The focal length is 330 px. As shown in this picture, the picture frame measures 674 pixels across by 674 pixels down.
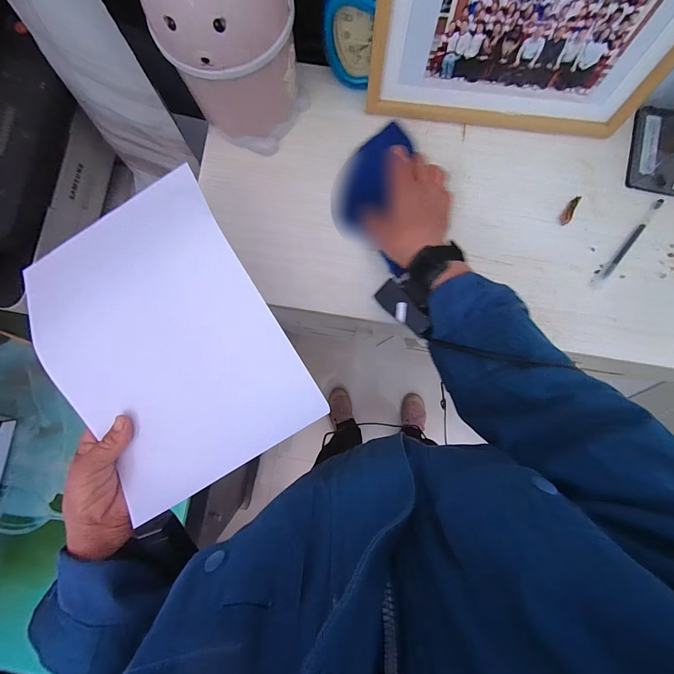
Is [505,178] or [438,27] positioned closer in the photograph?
[438,27]

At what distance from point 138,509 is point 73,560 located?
0.198ft

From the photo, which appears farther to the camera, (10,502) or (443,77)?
(10,502)

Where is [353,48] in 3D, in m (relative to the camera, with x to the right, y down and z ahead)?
(0.020, -0.348, 0.393)

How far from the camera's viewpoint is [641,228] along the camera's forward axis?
40.7cm

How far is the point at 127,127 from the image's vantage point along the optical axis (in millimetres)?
427

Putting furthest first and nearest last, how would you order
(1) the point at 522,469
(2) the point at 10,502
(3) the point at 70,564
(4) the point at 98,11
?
(2) the point at 10,502, (4) the point at 98,11, (3) the point at 70,564, (1) the point at 522,469

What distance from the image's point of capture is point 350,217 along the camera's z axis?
0.405 meters

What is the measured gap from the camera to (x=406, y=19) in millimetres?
334

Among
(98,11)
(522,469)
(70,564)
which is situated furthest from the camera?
(98,11)

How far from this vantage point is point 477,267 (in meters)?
0.413

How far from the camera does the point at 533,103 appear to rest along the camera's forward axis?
0.395 meters

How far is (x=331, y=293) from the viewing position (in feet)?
1.460

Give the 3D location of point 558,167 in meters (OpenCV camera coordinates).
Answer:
(0.291, -0.223, 0.428)

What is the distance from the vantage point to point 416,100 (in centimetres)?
41.3

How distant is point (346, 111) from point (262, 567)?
0.502 meters

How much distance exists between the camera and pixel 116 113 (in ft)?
1.341

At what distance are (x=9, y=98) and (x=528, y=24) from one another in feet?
1.882

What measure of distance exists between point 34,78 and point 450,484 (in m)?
0.615

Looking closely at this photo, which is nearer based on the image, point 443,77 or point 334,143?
point 443,77

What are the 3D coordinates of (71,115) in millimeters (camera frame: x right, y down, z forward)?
(-357, -299, 438)

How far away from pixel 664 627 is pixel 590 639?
2.5 centimetres

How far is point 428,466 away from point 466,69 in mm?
430
